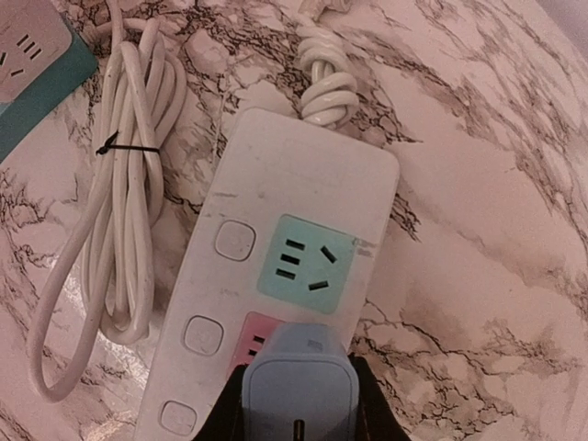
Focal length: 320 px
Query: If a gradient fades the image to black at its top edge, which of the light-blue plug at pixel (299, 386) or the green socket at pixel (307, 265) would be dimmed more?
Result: the green socket
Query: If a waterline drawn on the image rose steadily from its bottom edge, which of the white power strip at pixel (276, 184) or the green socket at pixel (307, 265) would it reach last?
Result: the white power strip
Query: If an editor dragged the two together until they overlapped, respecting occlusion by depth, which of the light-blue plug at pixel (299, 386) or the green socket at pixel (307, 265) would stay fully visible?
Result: the light-blue plug
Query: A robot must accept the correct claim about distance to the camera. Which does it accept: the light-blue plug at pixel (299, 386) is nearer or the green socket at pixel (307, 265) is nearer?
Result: the light-blue plug is nearer
